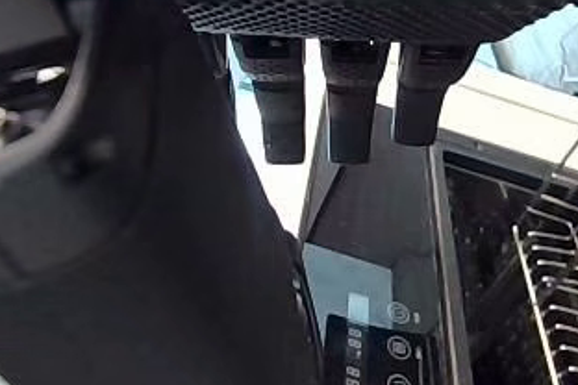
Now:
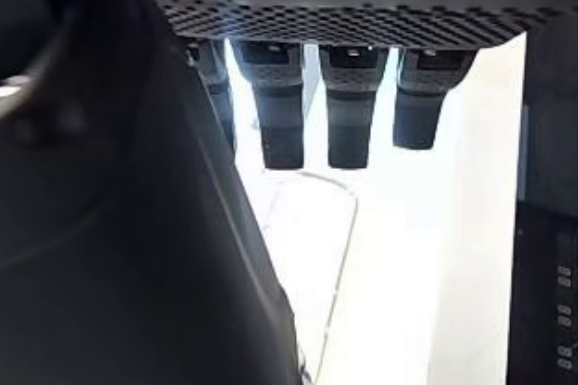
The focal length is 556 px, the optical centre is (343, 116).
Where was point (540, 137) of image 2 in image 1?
[336, 213]
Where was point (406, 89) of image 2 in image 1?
on the gripper
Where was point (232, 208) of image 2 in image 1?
on the gripper
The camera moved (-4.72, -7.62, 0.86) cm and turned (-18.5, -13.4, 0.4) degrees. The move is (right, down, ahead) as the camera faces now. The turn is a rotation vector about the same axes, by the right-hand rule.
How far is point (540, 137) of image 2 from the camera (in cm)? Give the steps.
In image 1: (336, 213)
Lens distortion: small
With the camera's turn undone = (336, 213) rotated by (18.5, 13.4, -0.4) degrees = (469, 31)
Disparity in y = 31 − 137 = -106 px
Pixels from centre = 31 − 116 = -85 px
Depth = (focal length × move down − pixels from centre × move ahead) / disparity = (556 × (-7.62) − (-85) × 0.86) / (-106) = (-4236.72 − (-73.1)) / (-106) = -4163.62 / (-106) = 39.3 cm
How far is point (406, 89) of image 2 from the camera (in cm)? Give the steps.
In image 1: it moves with the camera, so can't triangulate
Estimated depth ≈ 13.8 cm
